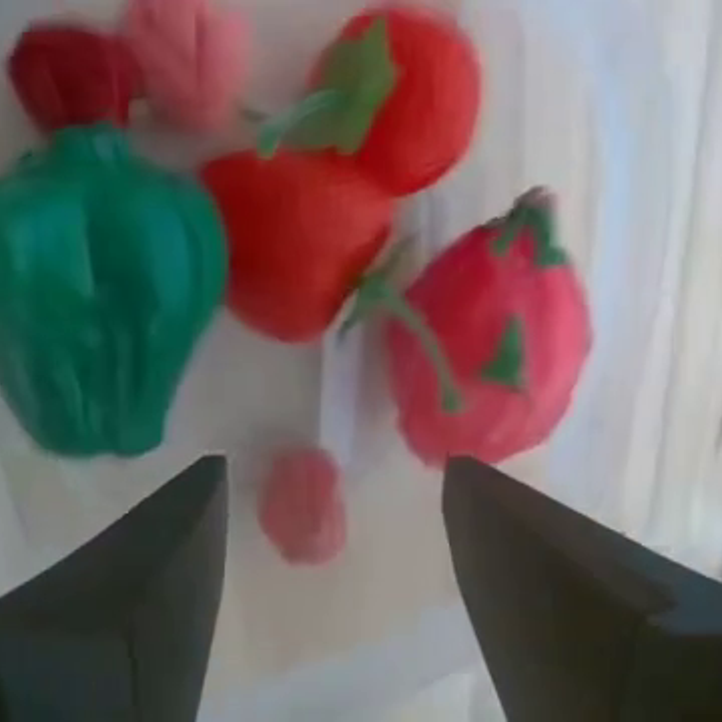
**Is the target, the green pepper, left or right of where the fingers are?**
left

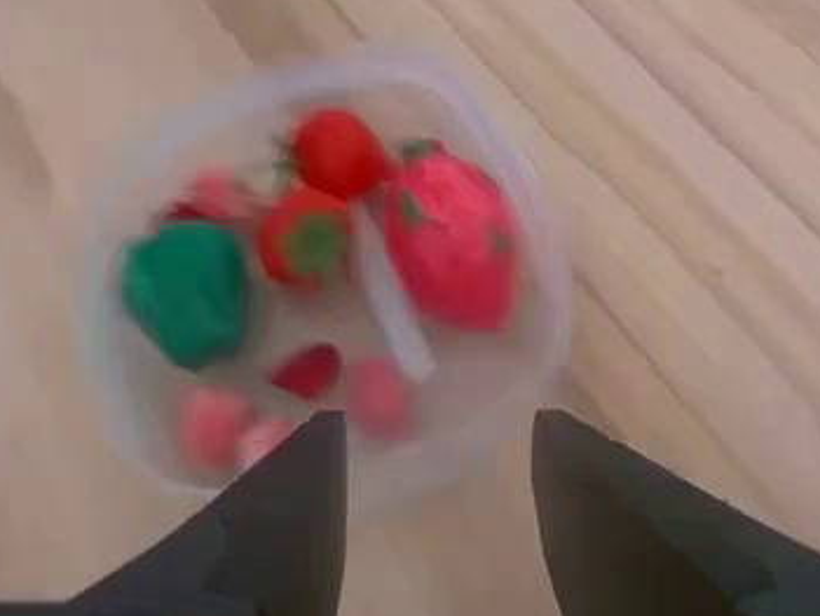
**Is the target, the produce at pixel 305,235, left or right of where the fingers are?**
left

